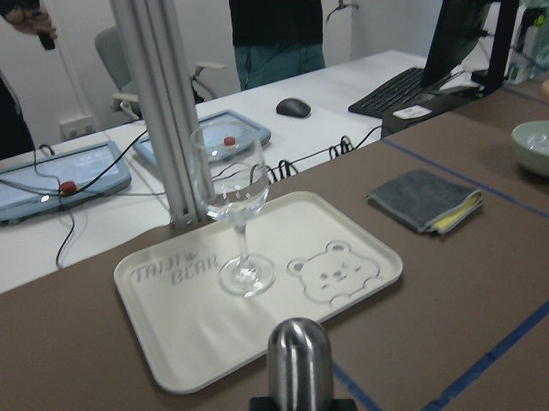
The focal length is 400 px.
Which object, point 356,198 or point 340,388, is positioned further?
point 356,198

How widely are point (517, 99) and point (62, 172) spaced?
1042 mm

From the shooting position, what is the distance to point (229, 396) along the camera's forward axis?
36.6cm

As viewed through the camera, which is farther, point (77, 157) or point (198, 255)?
point (77, 157)

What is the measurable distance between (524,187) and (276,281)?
42.1cm

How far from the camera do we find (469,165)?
0.676 meters

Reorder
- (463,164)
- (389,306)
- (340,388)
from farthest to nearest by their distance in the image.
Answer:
(463,164), (389,306), (340,388)

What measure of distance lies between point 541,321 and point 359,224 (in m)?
0.238

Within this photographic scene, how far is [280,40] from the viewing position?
143.9cm

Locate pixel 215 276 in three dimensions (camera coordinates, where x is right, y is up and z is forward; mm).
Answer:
(-74, -85, 497)

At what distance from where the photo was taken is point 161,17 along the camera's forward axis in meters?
0.437

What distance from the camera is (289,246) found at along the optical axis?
534mm

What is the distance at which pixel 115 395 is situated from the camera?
375 mm

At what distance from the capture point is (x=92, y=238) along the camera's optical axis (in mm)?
743

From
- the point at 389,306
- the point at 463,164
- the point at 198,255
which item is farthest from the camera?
the point at 463,164

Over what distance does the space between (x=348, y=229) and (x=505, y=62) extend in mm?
775

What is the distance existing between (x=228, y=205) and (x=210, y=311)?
0.135m

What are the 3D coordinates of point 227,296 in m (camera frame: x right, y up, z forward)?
(-0.055, -0.104, 0.468)

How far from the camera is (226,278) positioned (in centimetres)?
48.9

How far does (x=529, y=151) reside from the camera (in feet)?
1.986

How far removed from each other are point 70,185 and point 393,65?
1202 millimetres

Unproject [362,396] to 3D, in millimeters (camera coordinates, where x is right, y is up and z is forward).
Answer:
(79, -171, 359)

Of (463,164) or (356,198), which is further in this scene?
(463,164)
